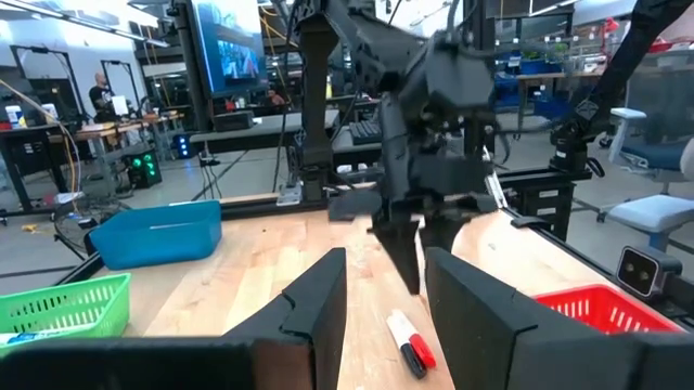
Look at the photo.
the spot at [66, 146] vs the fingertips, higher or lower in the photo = higher
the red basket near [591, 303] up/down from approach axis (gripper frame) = down 14.4 cm
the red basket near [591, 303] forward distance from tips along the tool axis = 17.1 cm
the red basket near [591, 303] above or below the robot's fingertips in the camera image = below
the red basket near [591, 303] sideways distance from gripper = right 21.0 cm
